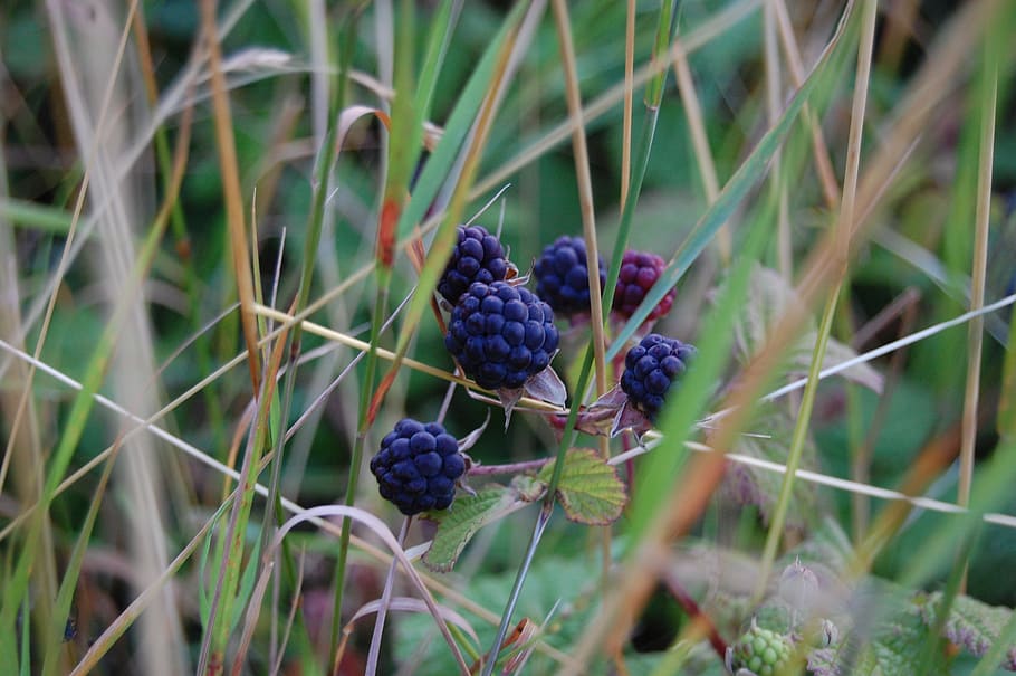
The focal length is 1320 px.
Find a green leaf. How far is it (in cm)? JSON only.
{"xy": [770, 313], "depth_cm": 30.0}
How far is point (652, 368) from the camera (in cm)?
22.4
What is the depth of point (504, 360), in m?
0.222
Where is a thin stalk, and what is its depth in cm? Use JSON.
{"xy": [606, 302], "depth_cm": 22.7}
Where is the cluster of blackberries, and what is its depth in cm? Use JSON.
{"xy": [518, 349], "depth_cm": 22.2}
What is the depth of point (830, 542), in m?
0.284
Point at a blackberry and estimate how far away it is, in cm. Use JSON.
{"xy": [501, 334], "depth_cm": 22.0}
